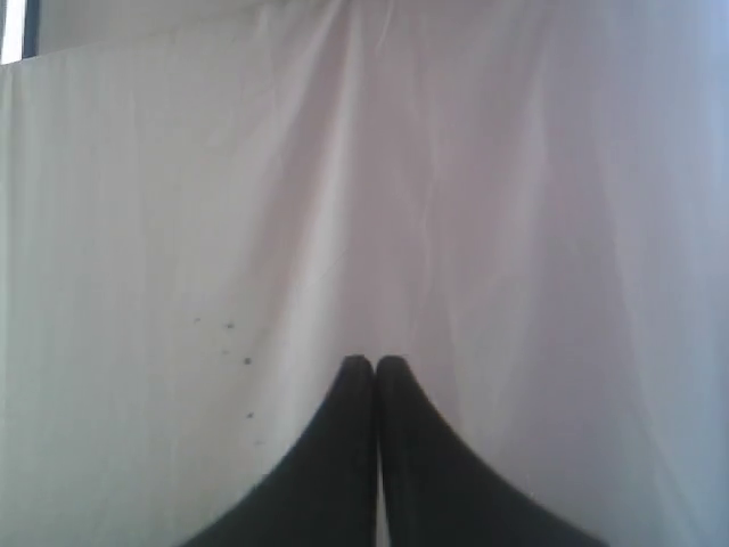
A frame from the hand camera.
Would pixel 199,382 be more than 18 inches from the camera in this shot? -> Yes.
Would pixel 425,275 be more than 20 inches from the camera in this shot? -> Yes.
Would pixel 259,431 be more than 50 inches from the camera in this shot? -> No.
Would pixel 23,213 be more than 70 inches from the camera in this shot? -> No.
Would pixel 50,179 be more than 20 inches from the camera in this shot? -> Yes.
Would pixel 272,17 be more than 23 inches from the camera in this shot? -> Yes.
